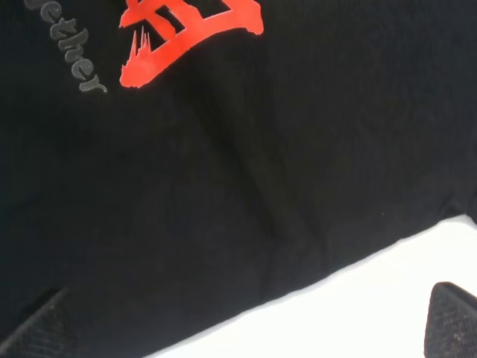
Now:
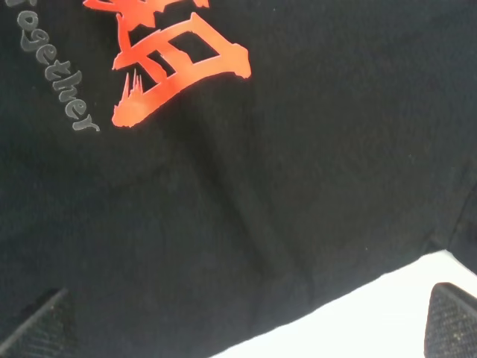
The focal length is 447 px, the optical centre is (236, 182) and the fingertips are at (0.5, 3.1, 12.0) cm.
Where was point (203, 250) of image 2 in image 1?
[213, 215]
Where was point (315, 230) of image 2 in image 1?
[330, 196]
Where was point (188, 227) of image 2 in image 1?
[197, 192]
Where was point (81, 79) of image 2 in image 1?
[87, 37]
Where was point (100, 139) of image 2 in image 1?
[106, 101]
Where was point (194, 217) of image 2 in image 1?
[204, 181]
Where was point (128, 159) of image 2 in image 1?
[136, 121]
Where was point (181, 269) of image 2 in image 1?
[189, 235]
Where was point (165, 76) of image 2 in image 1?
[173, 33]
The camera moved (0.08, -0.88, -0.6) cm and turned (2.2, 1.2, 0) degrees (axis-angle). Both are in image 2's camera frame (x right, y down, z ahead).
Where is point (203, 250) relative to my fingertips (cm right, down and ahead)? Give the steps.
In image 1: (213, 215)
Lens distortion: small
Corrected for the turn = (213, 215) rotated by (-2.2, -1.2, 0) degrees = (204, 232)
Parallax in y = 232 - 250 = -18 px
Pixels from centre = 232 - 182 = 50 px
Depth = (focal length * move down - pixels from centre * move ahead) / parallax = (447 * (-0.88) - 50 * (-0.6)) / (-18) = (-393.36 - (-30)) / (-18) = -363.36 / (-18) = 20.2 cm
Right of the camera = (x - centre x) * depth / focal length = (203 - 236) * 20.2 / 447 = -1.5 cm
Down from the camera = (y - centre y) * depth / focal length = (250 - 182) * 20.2 / 447 = 3.1 cm
From the fingertips = (right, down, depth) - fingertips = (-1.5, 3.1, 20.2) - (0.5, 3.1, 12.0) = (-2.0, 0.0, 8.2) cm
Would closing now pinch that exact spot? no
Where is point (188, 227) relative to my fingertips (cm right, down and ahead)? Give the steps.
In image 1: (197, 192)
Lens distortion: small
Corrected for the turn = (197, 192) rotated by (-2.2, -1.2, 0) degrees = (187, 209)
Parallax in y = 209 - 227 = -18 px
Pixels from centre = 209 - 182 = 27 px
Depth = (focal length * move down - pixels from centre * move ahead) / parallax = (447 * (-0.88) - 27 * (-0.6)) / (-18) = (-393.36 - (-16.2)) / (-18) = -377.16 / (-18) = 21.0 cm
Right of the camera = (x - centre x) * depth / focal length = (188 - 236) * 21.0 / 447 = -2.3 cm
Down from the camera = (y - centre y) * depth / focal length = (227 - 182) * 21.0 / 447 = 2.1 cm
From the fingertips = (right, down, depth) - fingertips = (-2.3, 2.1, 21.0) - (0.5, 3.1, 12.0) = (-2.8, -1.0, 9.0) cm
Would closing now pinch that exact spot? no
